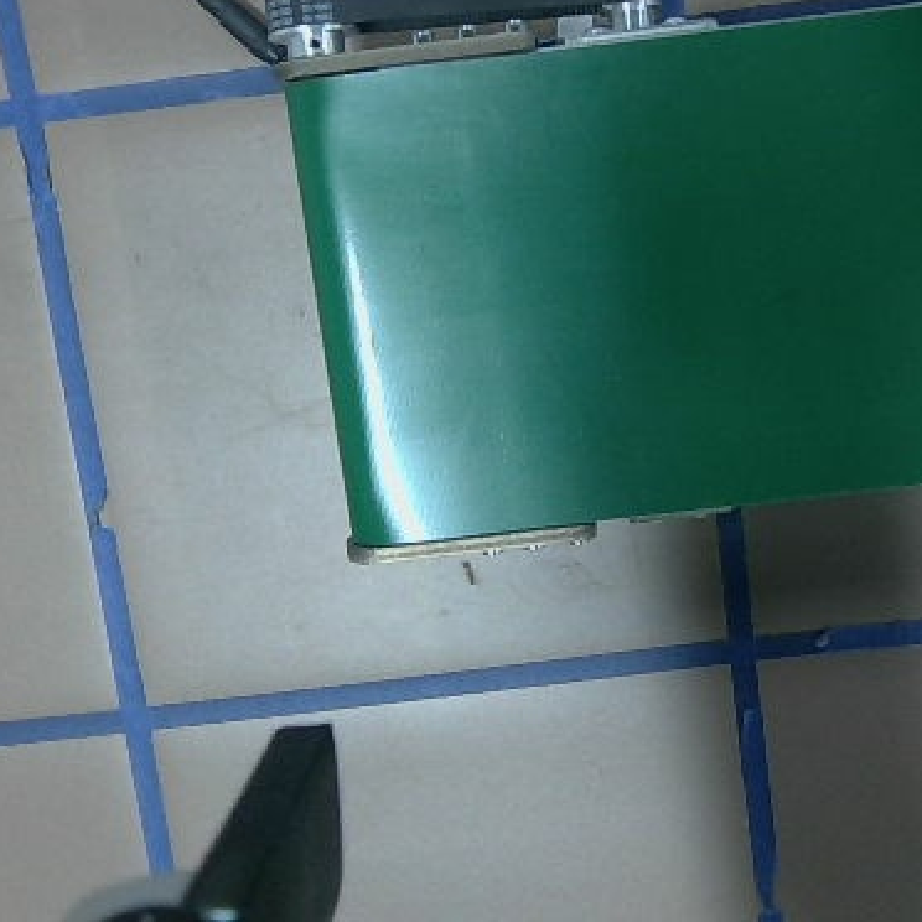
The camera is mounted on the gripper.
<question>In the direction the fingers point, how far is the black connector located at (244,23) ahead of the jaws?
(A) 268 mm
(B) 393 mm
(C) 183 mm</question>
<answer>A</answer>
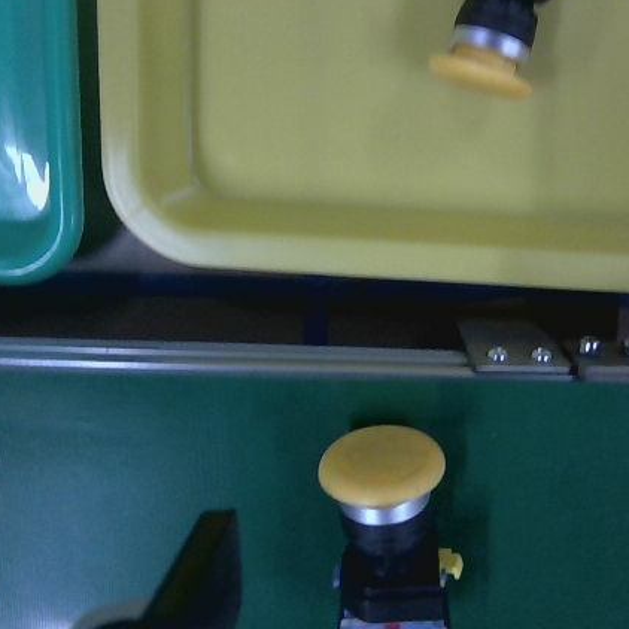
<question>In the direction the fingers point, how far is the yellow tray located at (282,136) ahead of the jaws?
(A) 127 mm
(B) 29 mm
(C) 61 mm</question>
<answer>A</answer>
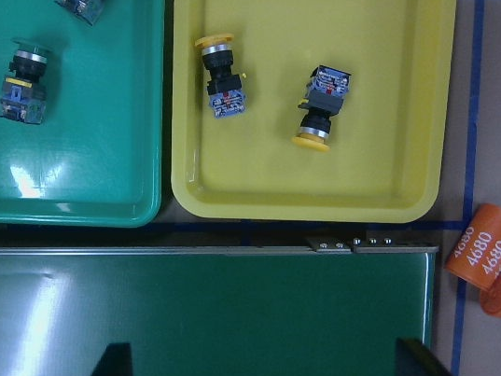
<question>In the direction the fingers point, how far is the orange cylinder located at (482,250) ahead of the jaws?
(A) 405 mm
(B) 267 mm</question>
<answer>B</answer>
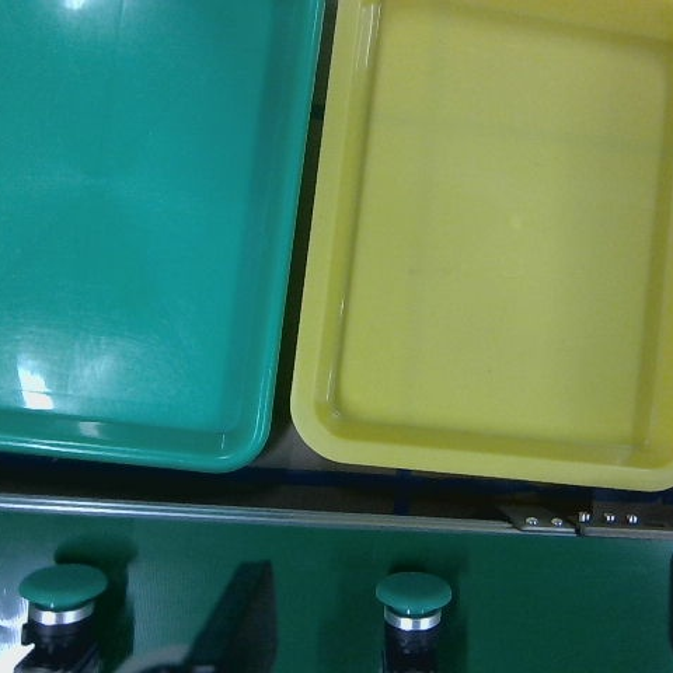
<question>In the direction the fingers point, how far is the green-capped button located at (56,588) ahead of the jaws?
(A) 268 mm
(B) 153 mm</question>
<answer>B</answer>
